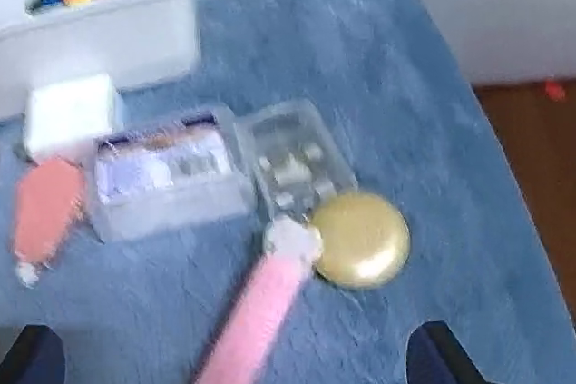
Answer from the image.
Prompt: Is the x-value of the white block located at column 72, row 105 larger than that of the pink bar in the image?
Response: no

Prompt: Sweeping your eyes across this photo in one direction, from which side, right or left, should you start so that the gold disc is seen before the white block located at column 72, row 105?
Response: right

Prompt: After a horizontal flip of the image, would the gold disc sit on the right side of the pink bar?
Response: no

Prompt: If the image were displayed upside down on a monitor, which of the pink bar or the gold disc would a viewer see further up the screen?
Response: the pink bar

